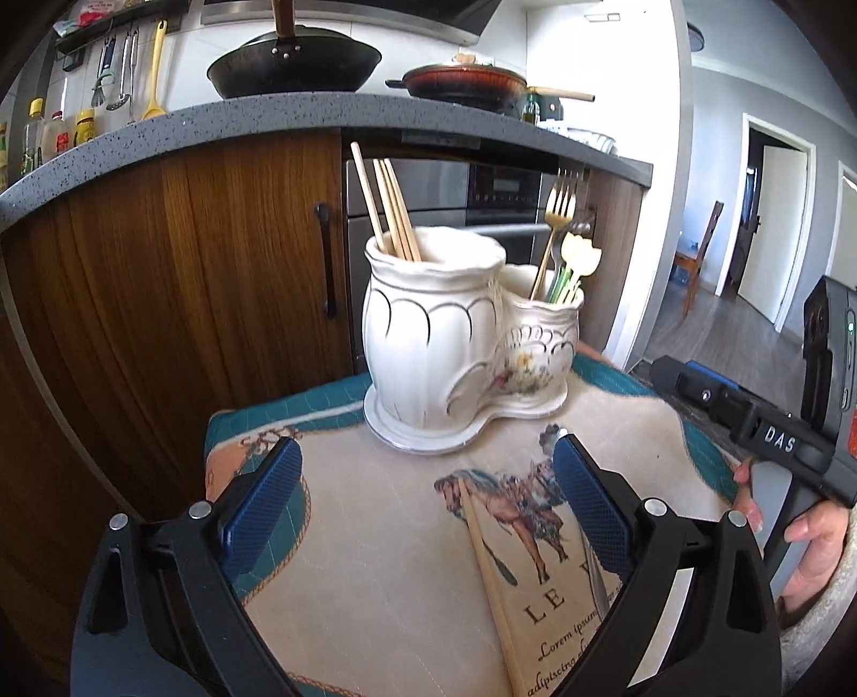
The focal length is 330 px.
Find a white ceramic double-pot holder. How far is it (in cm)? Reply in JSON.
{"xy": [460, 343], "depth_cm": 18.6}
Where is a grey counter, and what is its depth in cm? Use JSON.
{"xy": [215, 124], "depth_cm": 21.7}
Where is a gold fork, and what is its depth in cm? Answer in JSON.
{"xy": [556, 214], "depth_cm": 27.5}
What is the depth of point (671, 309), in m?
1.934
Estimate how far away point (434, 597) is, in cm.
15.5
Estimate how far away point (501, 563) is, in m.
0.174
